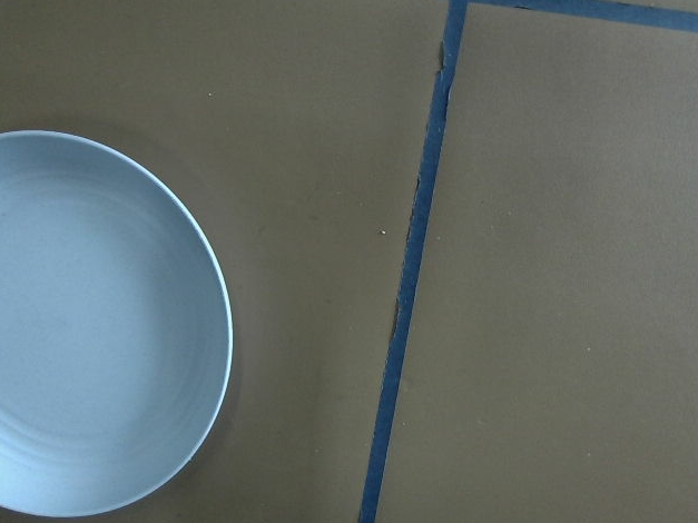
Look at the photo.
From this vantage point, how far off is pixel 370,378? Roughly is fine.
~31 centimeters.

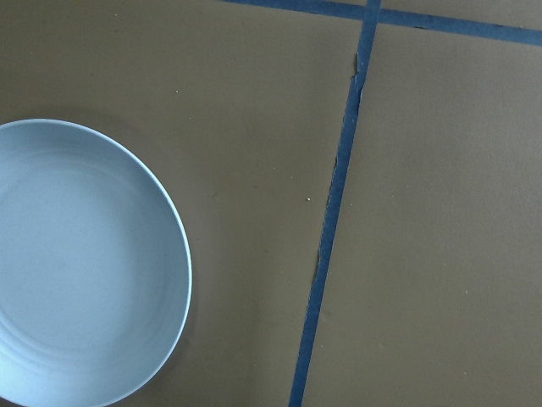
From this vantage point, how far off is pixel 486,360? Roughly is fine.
~30 centimeters.

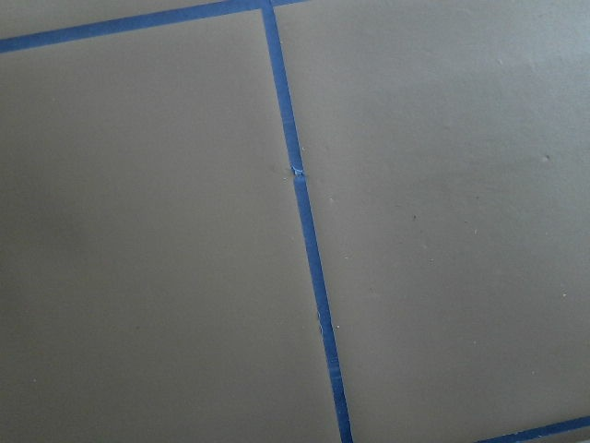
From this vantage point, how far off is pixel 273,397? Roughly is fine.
~36 centimeters.

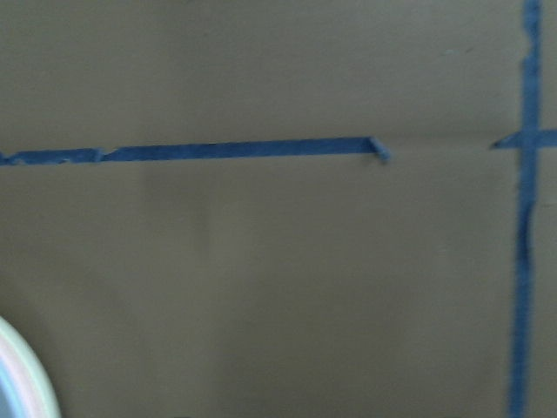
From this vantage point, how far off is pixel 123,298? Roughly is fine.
~28 centimeters.

